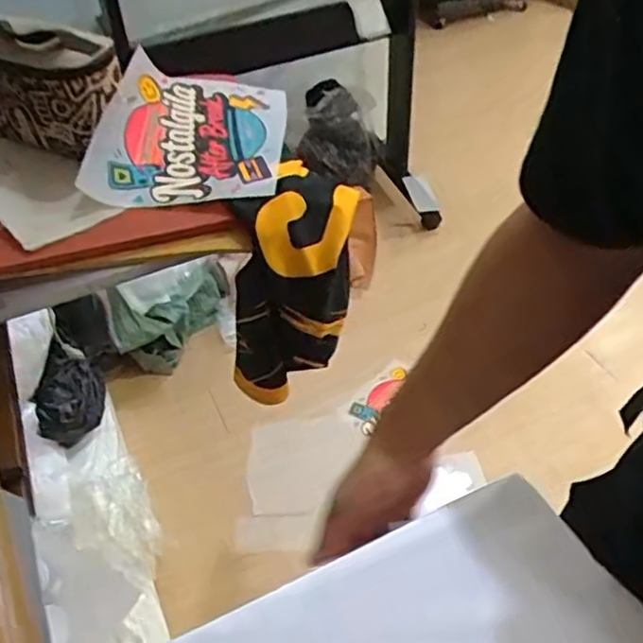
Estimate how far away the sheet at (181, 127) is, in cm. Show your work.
Edge pixels: (92, 135), (285, 135)
Physical size ≈ 24.4 cm
Size in pixels = 285 − 92 = 193 px
Focal length ≈ 670 px
Distance = focal length × physical size / size in pixels = 670 × 24.4 / 193 = 84.7 cm
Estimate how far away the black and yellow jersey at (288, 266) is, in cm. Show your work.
Edge pixels: (280, 166), (286, 396)
Physical size ≈ 28.7 cm
Size in pixels = √((286 − 280)² + (396 − 166)²) = 230 px
Distance = focal length × physical size / size in pixels = 670 × 28.7 / 230 = 83.6 cm
